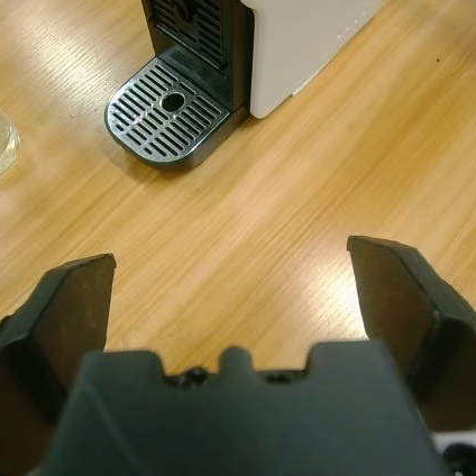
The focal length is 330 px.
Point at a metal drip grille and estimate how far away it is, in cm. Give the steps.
Position in the image: (158, 115)
Endpoints: (129, 148), (191, 84)
Apparent span = sqrt((191 - 129)**2 + (148 - 84)**2) = 89 px
True span ~ 7.2 cm
Distance = focal length * true span / apparent span = 330 * 7.2 / 89 = 26.7 cm
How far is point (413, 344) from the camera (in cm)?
8.2
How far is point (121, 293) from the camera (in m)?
0.250
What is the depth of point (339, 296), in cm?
24.8
